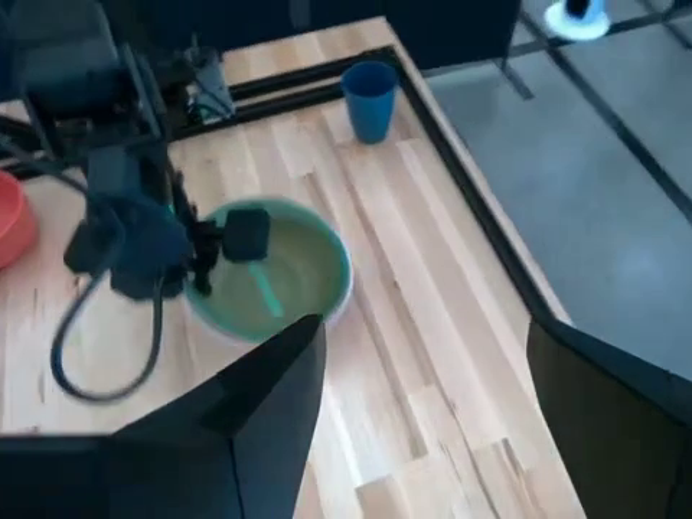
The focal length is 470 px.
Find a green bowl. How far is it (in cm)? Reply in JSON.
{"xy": [307, 261], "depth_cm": 55.7}
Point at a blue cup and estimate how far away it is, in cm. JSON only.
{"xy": [368, 80], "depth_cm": 69.6}
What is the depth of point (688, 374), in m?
1.395
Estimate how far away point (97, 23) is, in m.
0.314
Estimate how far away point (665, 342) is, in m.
1.446
